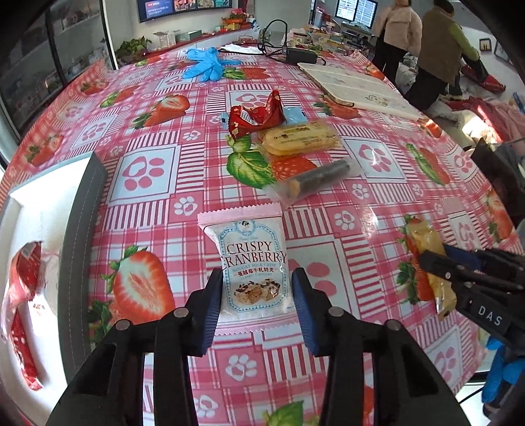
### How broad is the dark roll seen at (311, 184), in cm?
1.9 cm

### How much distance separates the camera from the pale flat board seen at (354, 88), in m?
0.283 m

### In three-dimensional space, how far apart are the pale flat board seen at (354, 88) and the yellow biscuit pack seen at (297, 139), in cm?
24.5 cm

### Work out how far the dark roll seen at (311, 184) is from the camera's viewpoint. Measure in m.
0.157 m

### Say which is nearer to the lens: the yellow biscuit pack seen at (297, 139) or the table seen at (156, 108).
the yellow biscuit pack

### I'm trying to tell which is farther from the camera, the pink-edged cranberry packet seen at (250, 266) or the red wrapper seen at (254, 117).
the red wrapper

